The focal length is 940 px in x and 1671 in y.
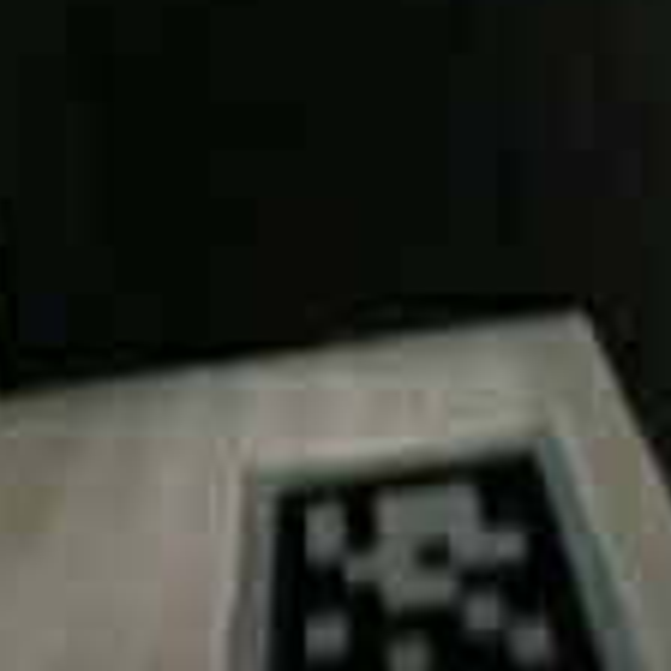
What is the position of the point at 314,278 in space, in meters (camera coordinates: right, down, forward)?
(-0.002, -0.003, 0.086)

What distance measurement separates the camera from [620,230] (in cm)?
8.5

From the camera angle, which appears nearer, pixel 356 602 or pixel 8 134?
pixel 356 602

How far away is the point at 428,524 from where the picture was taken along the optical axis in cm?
6.8

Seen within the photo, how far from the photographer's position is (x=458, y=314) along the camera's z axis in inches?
3.43

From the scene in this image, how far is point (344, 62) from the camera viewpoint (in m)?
0.08

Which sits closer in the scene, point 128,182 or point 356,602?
point 356,602

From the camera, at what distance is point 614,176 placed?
8.5 cm

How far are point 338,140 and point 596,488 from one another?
0.096ft

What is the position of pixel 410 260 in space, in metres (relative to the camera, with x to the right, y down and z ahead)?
(0.007, -0.004, 0.086)

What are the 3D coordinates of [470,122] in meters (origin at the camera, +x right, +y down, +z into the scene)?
(0.012, -0.011, 0.084)

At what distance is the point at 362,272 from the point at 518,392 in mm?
16

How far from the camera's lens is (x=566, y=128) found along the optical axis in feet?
0.28

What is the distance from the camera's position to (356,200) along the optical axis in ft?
0.28

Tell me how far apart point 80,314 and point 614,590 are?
50 mm

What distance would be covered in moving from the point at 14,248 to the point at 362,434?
33 millimetres

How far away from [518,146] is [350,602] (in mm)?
33

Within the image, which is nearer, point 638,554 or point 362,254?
point 638,554

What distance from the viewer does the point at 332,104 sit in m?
0.08

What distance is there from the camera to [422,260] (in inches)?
3.38
